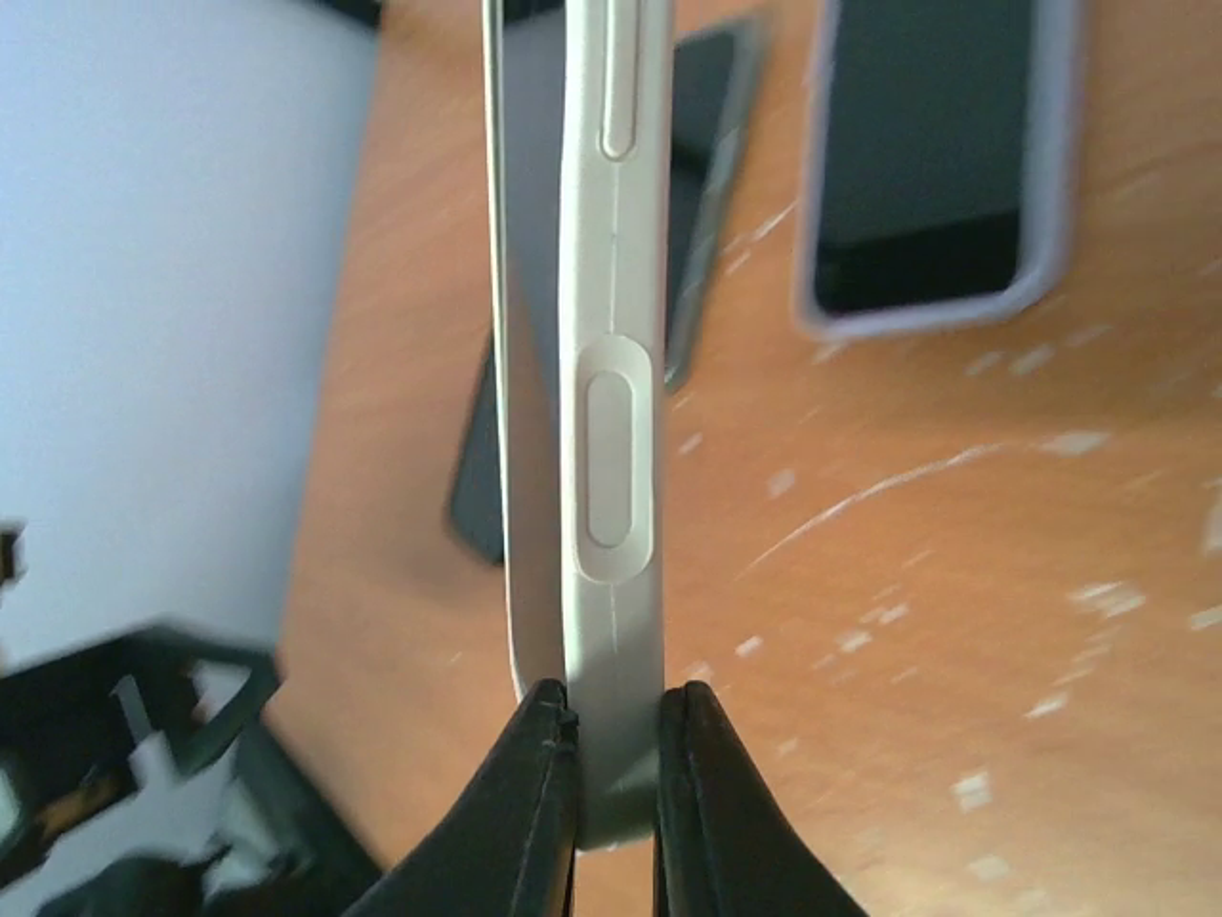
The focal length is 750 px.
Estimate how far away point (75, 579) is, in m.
0.65
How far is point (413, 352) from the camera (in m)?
0.53
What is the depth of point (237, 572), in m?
0.73
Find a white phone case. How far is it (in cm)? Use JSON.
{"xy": [621, 39], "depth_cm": 7.3}
